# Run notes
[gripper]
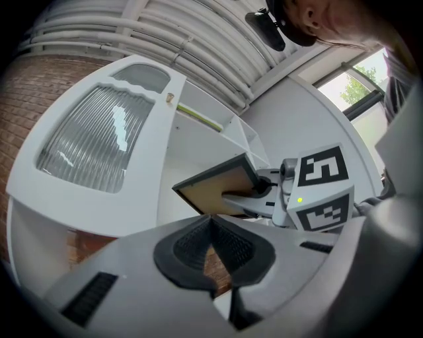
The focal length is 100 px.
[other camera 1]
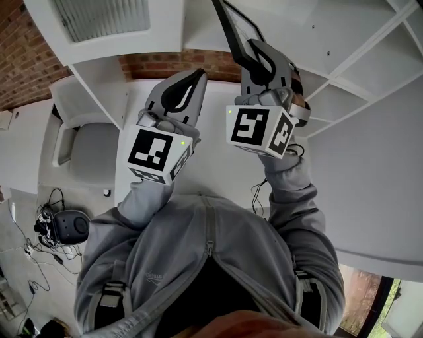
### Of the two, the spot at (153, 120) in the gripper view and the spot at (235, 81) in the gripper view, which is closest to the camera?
the spot at (153, 120) in the gripper view

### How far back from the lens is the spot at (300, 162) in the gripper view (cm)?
10.3 centimetres

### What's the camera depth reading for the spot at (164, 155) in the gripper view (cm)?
18.1 centimetres

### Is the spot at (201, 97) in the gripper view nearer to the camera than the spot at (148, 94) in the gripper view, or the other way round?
the spot at (148, 94) in the gripper view

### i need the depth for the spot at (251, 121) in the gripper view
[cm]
132.8 centimetres

